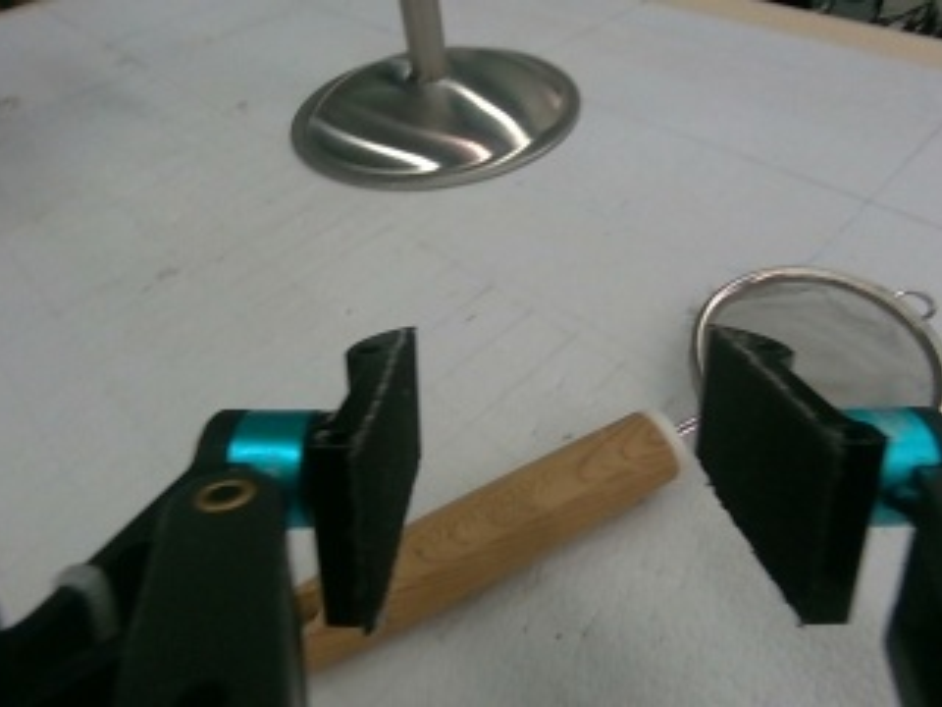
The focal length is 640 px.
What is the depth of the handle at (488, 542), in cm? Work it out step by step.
Physical size ≈ 2.1 cm
Endpoints: (464, 495), (506, 576)
Size in pixels = √((506 - 464)² + (576 - 495)²) = 91 px
Distance = focal length · physical size / size in pixels = 640 · 2.1 / 91 = 14.8 cm
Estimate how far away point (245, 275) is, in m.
0.251
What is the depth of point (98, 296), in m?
0.251
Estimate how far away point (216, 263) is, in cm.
25.8
